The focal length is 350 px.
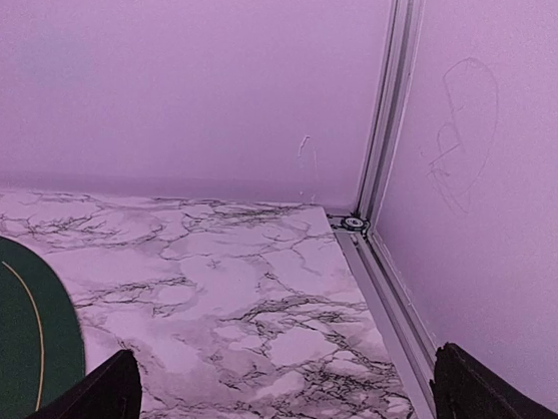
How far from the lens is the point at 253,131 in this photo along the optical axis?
0.457 metres

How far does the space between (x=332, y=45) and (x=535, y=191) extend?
30.5 centimetres

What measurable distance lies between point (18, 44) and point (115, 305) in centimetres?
38.9

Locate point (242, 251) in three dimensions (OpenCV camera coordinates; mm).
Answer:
(-41, 47, 387)

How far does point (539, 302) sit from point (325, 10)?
0.393 metres

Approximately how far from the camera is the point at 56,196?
44.0 centimetres

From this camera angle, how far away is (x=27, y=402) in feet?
0.574

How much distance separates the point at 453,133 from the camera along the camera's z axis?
320mm

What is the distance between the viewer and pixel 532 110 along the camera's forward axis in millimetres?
209

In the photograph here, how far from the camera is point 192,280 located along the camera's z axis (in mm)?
332

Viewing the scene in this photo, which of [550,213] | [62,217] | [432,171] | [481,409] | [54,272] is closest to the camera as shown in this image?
[481,409]

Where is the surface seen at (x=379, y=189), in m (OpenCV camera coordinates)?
(0.143, -0.027, 0.478)

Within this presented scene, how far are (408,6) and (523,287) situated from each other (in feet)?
1.151

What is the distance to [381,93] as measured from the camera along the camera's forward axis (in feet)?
1.426

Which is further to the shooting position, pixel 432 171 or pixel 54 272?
pixel 432 171

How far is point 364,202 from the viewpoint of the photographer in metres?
0.499

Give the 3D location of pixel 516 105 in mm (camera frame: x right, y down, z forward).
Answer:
(194, -83, 226)

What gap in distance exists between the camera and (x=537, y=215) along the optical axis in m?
0.210

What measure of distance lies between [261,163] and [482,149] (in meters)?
0.296

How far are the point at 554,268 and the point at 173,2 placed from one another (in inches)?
18.67

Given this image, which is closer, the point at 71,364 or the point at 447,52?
the point at 71,364

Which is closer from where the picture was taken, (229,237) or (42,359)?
(42,359)

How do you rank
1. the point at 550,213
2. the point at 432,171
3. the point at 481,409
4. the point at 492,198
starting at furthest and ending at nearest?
the point at 432,171
the point at 492,198
the point at 550,213
the point at 481,409
